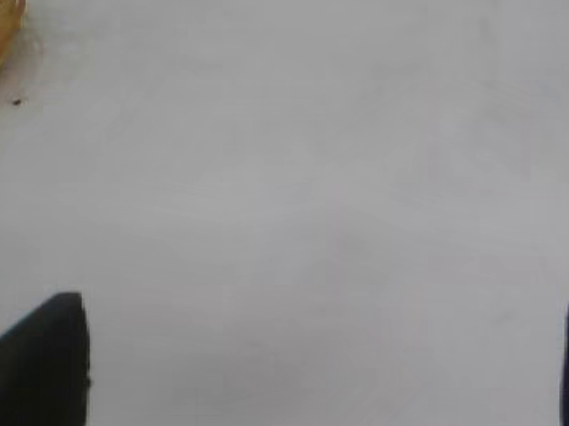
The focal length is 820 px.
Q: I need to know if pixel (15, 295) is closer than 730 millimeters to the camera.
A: Yes
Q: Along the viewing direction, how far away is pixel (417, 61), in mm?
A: Roughly 456 millimeters from the viewpoint.
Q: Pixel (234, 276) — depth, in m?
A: I'd say 0.38 meters.
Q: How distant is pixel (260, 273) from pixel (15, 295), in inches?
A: The distance is about 4 inches.
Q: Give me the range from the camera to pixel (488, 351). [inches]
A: Roughly 14 inches from the viewpoint.
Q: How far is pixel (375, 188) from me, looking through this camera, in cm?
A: Pixel (375, 188) sits about 40 centimeters away.
